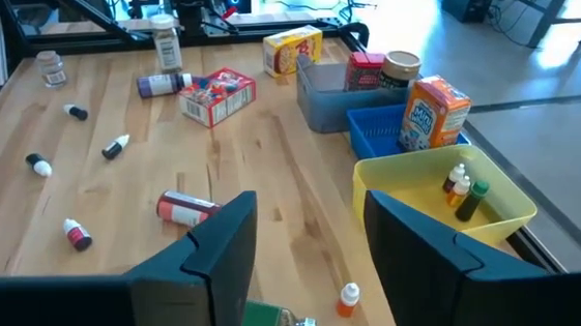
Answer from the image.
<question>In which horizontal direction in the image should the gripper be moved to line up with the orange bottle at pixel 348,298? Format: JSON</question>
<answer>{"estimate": "right"}</answer>
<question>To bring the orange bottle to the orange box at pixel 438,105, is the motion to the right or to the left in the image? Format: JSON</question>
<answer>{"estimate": "right"}</answer>
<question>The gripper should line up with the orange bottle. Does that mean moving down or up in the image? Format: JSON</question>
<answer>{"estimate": "down"}</answer>
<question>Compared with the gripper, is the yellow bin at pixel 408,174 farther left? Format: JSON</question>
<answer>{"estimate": false}</answer>
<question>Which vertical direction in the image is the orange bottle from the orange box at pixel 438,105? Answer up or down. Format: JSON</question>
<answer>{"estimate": "down"}</answer>
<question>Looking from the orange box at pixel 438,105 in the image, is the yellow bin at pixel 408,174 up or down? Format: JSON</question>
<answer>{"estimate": "down"}</answer>
